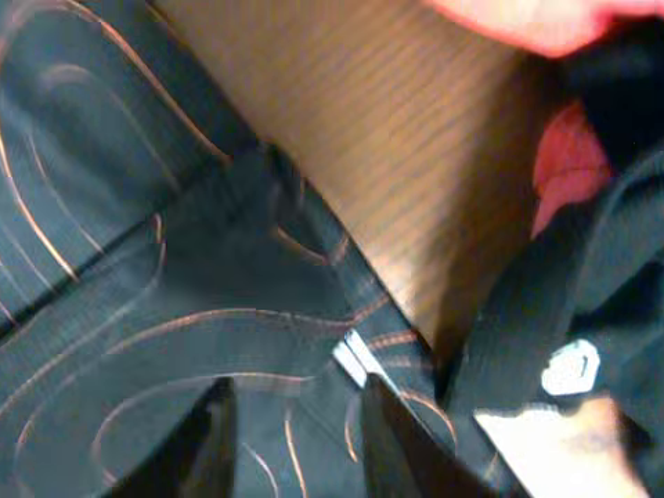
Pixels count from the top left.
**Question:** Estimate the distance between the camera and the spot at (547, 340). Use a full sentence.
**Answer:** From where the picture was taken, the spot at (547, 340) is about 0.11 m away.

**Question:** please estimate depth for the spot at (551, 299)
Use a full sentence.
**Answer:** The image puts the spot at (551, 299) at a depth of 0.11 m.

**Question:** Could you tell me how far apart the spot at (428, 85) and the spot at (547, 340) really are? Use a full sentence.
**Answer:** The spot at (428, 85) and the spot at (547, 340) are 0.08 m apart.

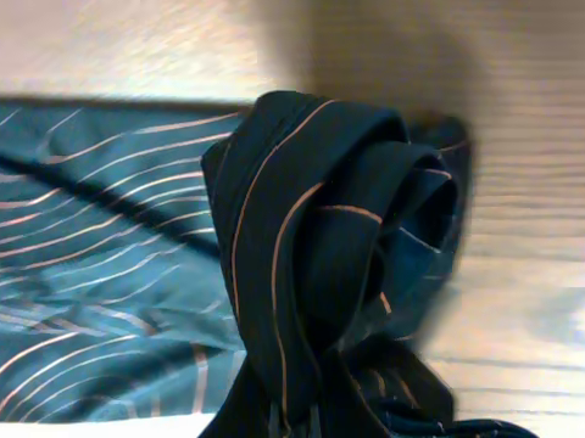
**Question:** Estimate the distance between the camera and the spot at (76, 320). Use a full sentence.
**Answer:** From where the picture was taken, the spot at (76, 320) is about 0.21 m away.

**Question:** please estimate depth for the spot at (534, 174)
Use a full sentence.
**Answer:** The image puts the spot at (534, 174) at a depth of 0.18 m.

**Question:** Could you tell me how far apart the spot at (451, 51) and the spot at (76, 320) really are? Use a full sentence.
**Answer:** The spot at (451, 51) and the spot at (76, 320) are 0.22 m apart.

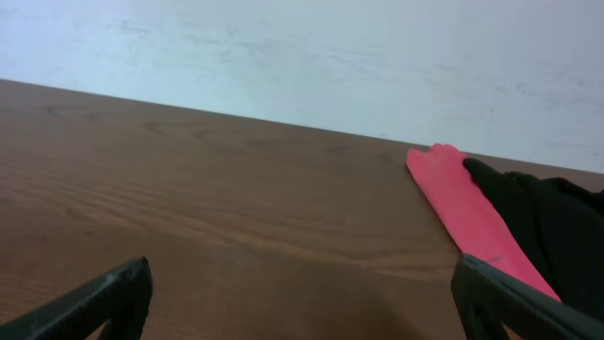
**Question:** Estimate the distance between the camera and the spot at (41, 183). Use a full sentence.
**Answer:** From where the picture was taken, the spot at (41, 183) is about 0.37 m away.

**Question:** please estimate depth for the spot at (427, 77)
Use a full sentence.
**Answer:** The image puts the spot at (427, 77) at a depth of 0.53 m.

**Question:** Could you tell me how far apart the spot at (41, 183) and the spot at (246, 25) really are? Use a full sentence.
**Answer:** The spot at (41, 183) and the spot at (246, 25) are 0.38 m apart.

